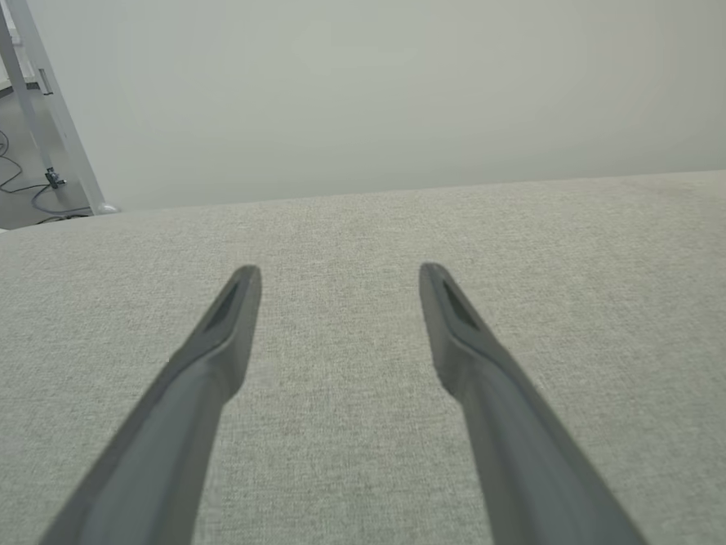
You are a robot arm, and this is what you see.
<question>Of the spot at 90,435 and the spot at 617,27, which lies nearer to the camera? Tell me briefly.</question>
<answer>The spot at 90,435, it seems.</answer>
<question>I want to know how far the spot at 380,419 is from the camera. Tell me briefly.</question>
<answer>Close to 7.1 in.</answer>
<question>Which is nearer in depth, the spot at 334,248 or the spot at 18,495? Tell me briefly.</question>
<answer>Should be the spot at 18,495.</answer>
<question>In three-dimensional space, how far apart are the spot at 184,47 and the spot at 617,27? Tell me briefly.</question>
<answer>Estimated: 20.0 in.</answer>
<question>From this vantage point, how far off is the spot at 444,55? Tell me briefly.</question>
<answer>Looks like 17.7 in.</answer>
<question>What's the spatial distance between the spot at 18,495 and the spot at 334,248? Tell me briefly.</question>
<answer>Somewhere around 8.3 in.</answer>
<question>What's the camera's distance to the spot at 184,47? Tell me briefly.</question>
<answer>16.3 in from the camera.</answer>
